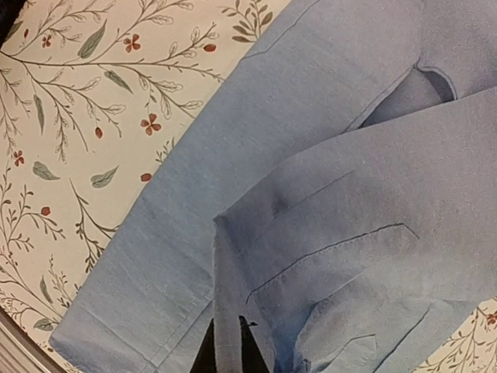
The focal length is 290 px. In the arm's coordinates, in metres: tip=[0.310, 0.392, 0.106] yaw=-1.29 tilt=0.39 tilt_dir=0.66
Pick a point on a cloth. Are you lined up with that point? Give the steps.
Cloth: at (355, 33)
Where the gripper would land: (247, 251)
Error right in the picture ≈ 0.075 m
Error up in the picture ≈ 0.139 m
Picture right, in the arm's axes = (cos(yaw), sin(yaw)) = (cos(-1.29), sin(-1.29)) = (0.277, -0.961)
Picture up, in the arm's axes = (-sin(yaw), cos(yaw)) = (0.961, 0.277)
Move = error right · picture right + error up · picture up = 0.075 · (0.277, -0.961) + 0.139 · (0.961, 0.277) = (0.154, -0.034) m
Goal = tip + move = (0.310, 0.392) + (0.154, -0.034) = (0.464, 0.358) m
Distance to move = √(0.154² + (-0.034)²) = 0.158 m
Lined up (within 0.02 m)? 0.158 ≥ 0.02, so no
